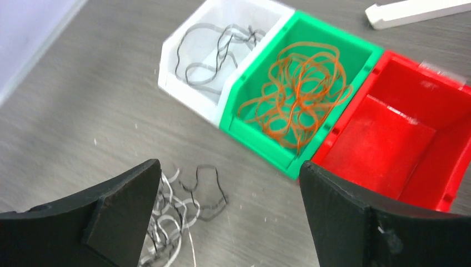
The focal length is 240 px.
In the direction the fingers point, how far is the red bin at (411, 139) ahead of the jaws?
11.5 centimetres

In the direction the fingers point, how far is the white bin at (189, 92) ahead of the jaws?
18.2 centimetres

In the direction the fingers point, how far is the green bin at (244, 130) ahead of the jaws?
11.8 centimetres

